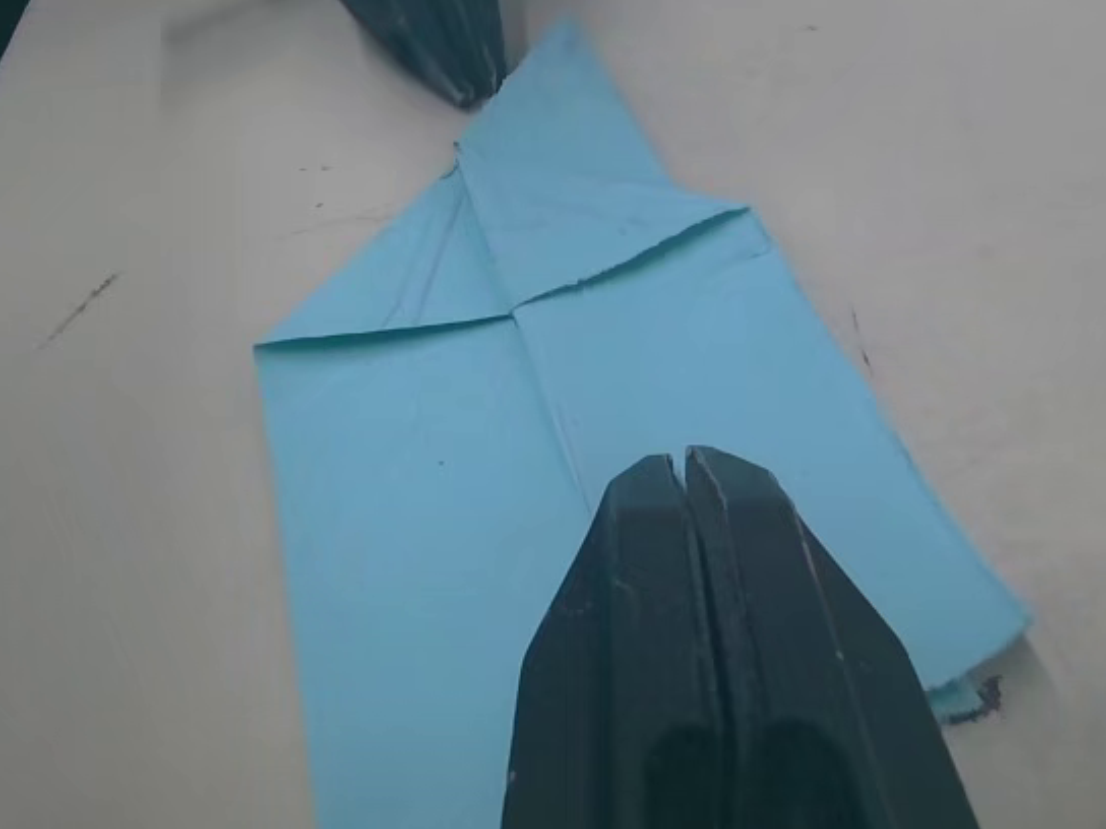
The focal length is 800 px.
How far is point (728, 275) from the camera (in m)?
0.125
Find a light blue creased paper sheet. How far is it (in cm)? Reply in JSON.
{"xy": [564, 317], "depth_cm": 12.4}
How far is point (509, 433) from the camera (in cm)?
11.7
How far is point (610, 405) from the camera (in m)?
0.115
